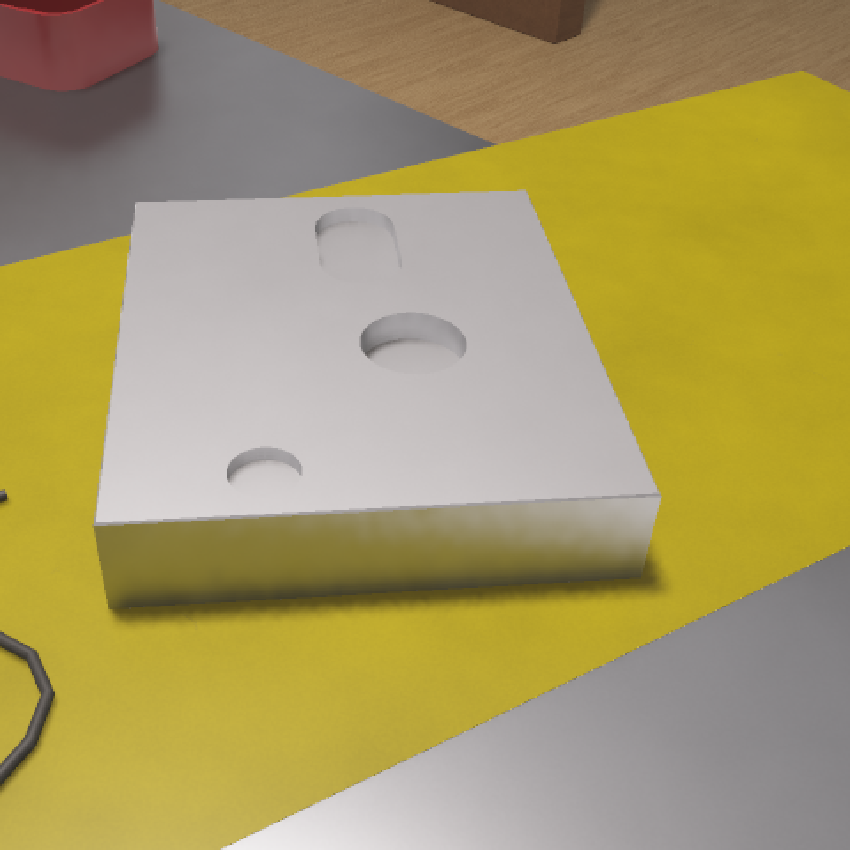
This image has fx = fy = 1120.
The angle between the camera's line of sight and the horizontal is 39°.
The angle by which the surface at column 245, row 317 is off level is 0°.
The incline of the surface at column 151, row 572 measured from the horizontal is 90°.
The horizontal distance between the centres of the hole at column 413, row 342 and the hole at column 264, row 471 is 64 millimeters.
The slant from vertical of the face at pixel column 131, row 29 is 0°.
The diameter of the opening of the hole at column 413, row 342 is 28 millimeters.
